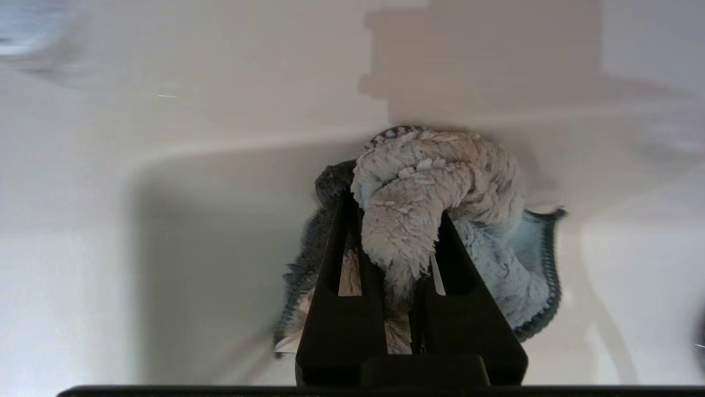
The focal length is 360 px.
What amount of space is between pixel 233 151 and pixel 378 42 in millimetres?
69

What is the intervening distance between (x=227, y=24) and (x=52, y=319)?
0.190m

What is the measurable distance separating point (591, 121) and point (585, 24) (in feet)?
0.110

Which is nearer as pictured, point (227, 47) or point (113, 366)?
point (227, 47)

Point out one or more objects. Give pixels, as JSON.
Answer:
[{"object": "sink basin", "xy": [165, 166]}]

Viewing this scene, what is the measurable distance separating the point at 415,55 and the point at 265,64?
0.056 m

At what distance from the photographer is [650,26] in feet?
0.376

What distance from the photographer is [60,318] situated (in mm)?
198

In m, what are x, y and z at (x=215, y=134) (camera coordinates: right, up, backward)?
(-0.055, 0.028, -0.141)

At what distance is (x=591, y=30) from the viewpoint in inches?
4.61

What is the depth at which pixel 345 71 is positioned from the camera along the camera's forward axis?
130mm

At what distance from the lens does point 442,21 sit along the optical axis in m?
0.125

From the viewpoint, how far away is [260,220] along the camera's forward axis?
0.516 ft

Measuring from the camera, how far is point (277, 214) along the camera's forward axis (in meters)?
0.161

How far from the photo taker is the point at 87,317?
196 millimetres

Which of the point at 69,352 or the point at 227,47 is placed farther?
the point at 69,352

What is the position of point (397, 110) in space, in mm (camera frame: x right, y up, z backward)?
(16, 33, -127)
